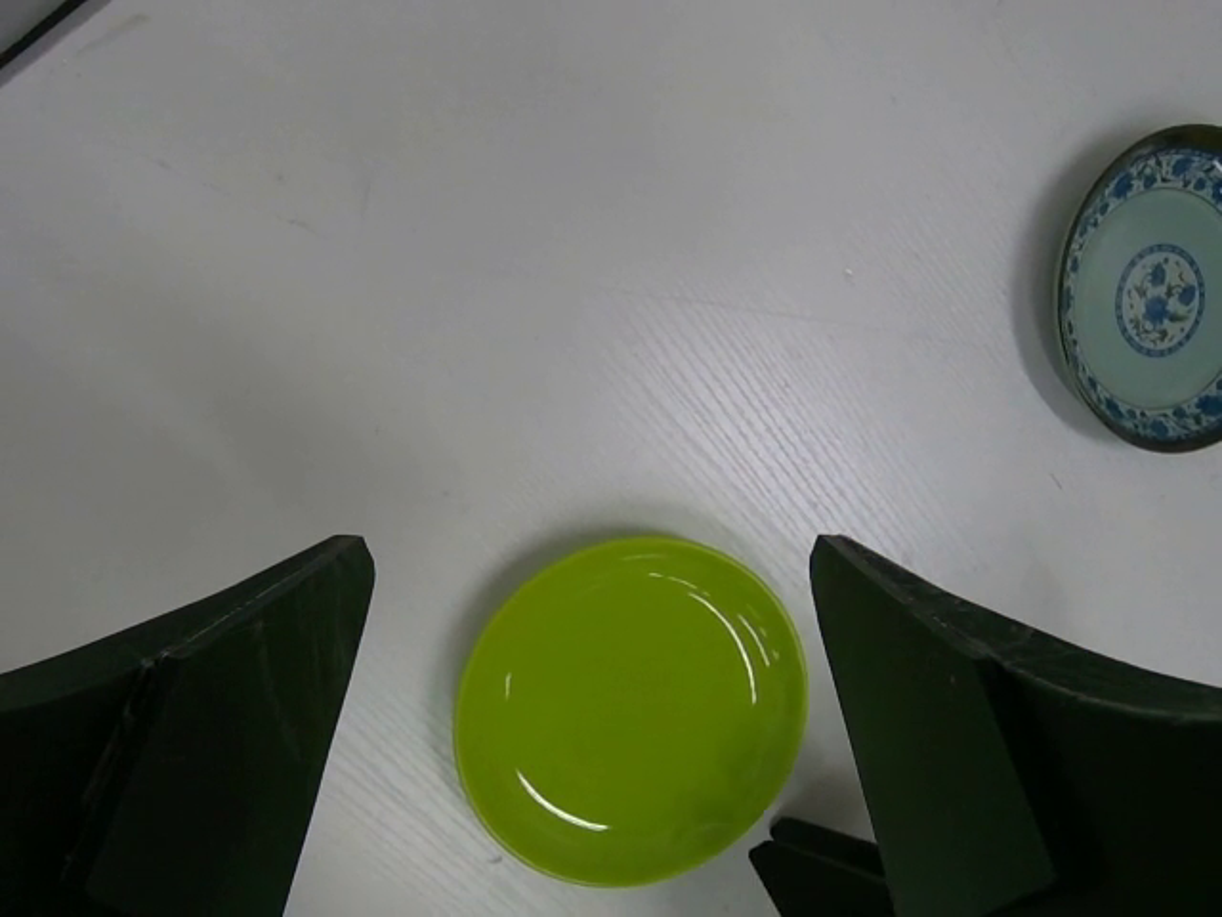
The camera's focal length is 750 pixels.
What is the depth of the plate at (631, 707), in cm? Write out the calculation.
Real span ~ 15.1 cm
Edge pixels: (508, 848), (753, 573)
Apparent span = sqrt((753 - 508)**2 + (848 - 573)**2) = 368 px
Depth = focal length * real span / apparent span = 750 * 15.1 / 368 = 30.8 cm
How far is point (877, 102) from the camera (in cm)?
31.5
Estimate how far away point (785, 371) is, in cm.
32.0
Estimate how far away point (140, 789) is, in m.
0.079
